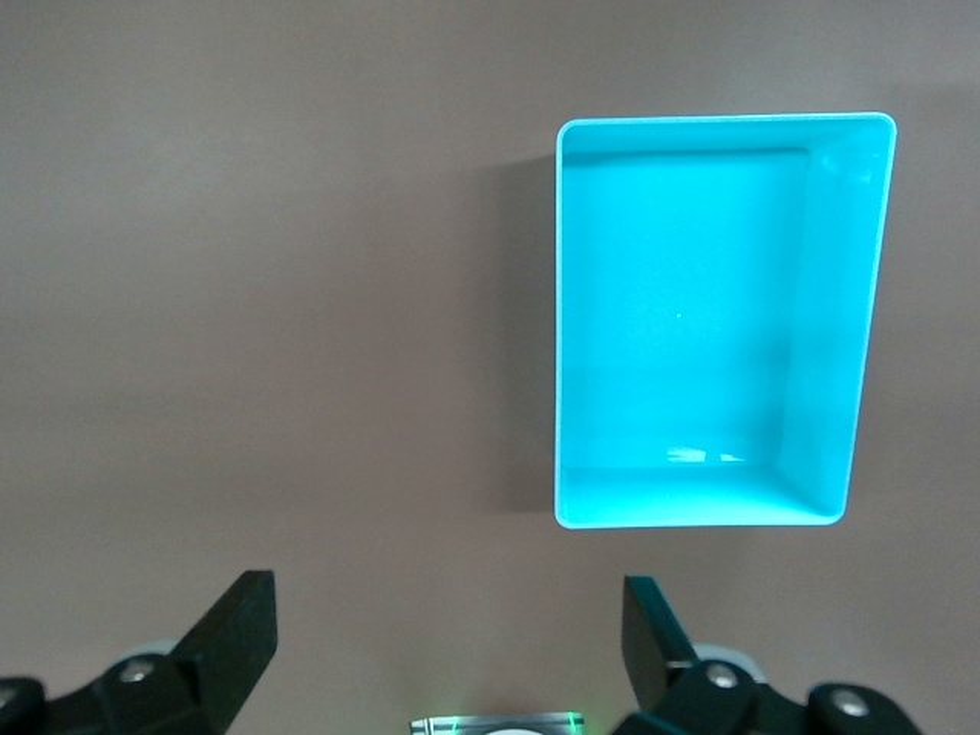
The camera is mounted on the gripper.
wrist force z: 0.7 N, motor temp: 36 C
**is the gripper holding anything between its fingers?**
No, nothing is held.

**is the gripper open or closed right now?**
The gripper is open, with its two fingers spread well apart.

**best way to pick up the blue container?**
Pinch one side wall at the rim.

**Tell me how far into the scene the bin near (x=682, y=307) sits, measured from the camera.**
The distance from the camera to the bin near (x=682, y=307) is 0.552 metres.

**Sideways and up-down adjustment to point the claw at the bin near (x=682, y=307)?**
To point right at the bin near (x=682, y=307), I need to shift 0.190 metres right and 0.073 metres up.

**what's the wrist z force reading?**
The wrist z force reads 0.7 N.

